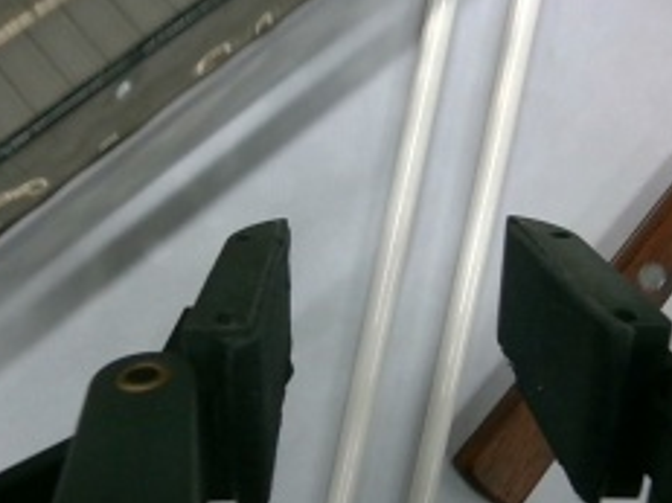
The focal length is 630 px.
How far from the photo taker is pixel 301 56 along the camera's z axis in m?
0.154

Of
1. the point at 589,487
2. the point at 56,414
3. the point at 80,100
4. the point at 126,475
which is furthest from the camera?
the point at 56,414

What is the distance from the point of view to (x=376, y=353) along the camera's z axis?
5.73 inches

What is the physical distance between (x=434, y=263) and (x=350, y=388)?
35 millimetres

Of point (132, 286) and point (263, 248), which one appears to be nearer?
point (263, 248)

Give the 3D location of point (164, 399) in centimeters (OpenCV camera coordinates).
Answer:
(-1.7, 1.5, 6.5)

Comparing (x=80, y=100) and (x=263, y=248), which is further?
(x=80, y=100)

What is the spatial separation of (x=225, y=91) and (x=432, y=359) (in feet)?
0.263

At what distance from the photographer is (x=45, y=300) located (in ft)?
0.469

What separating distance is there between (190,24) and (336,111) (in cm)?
4.4

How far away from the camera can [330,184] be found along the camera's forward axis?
0.494 feet

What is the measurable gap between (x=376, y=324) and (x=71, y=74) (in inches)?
3.65

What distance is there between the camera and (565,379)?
0.081 metres

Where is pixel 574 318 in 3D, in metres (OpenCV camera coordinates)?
(0.030, 0.008, 0.078)

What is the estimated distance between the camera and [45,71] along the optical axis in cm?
14.8

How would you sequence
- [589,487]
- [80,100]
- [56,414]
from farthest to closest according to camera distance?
[56,414] > [80,100] > [589,487]

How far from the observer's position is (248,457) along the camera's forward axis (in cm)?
7.3

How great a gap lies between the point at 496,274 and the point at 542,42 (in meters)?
0.062

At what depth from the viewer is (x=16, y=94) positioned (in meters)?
0.146

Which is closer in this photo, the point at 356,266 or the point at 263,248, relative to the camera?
the point at 263,248

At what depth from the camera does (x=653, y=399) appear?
0.072 meters

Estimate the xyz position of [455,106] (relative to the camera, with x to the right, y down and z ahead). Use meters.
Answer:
(0.030, -0.036, 0.155)

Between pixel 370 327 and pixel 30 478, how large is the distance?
0.299 ft
